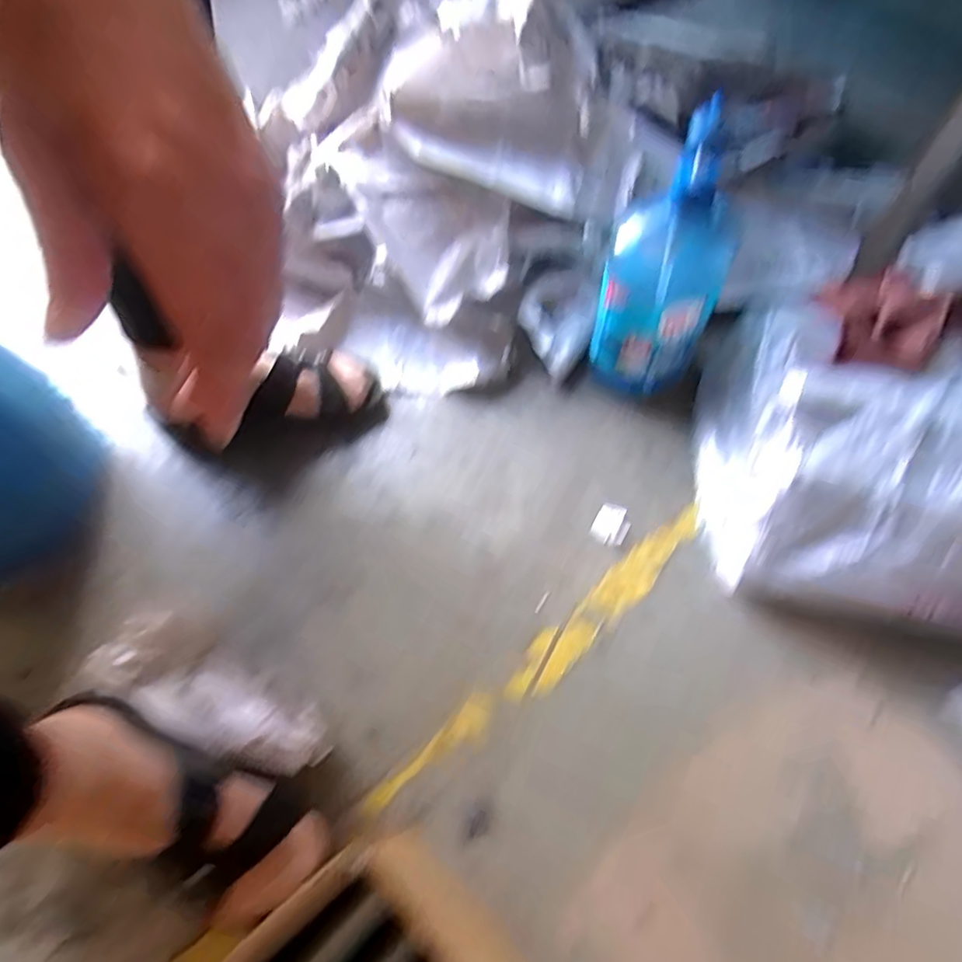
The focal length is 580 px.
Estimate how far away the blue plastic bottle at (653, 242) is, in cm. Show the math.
Endpoints: (720, 92), (616, 391)
Actual size ≈ 29.0 cm
Size in the image = √((720 − 616)² + (391 − 92)²) = 317 px
Distance = focal length × actual size / size in the image = 580 × 29.0 / 317 = 53.1 cm
